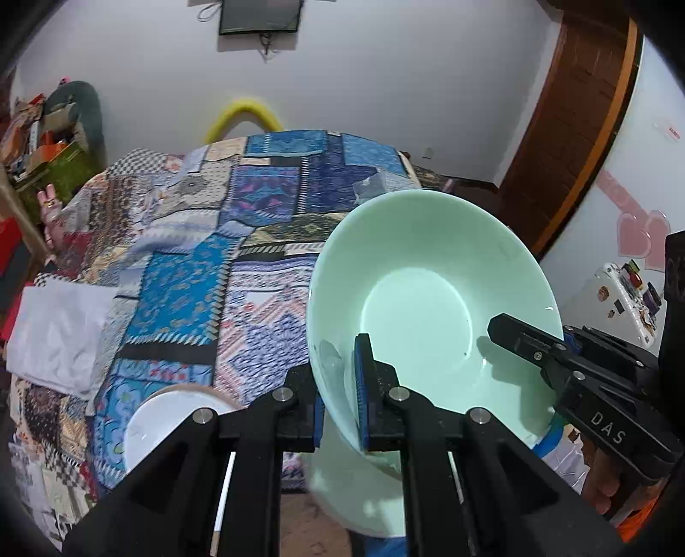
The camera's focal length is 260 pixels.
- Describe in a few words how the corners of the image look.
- Dark and vignetted
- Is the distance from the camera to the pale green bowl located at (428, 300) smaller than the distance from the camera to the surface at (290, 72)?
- Yes
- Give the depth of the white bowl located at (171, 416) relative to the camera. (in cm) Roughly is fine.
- Approx. 20 cm
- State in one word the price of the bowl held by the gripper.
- Unknown
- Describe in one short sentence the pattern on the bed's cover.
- It is a patchwork of mostly blue patches with varied ornate prints.
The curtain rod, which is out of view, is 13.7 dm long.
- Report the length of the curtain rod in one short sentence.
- The curtain rod is 13.7 dm long.
